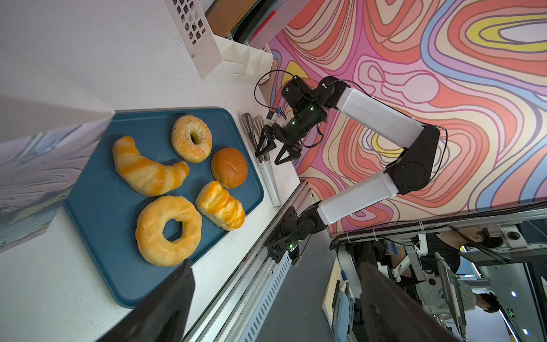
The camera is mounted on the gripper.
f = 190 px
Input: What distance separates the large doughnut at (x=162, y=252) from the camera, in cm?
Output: 28.7 cm
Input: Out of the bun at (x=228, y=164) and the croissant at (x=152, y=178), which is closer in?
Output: the croissant
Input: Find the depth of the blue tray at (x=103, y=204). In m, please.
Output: 0.270 m
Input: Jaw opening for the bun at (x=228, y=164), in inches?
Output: 3.3 in
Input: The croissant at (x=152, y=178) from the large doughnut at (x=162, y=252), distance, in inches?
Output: 4.1 in
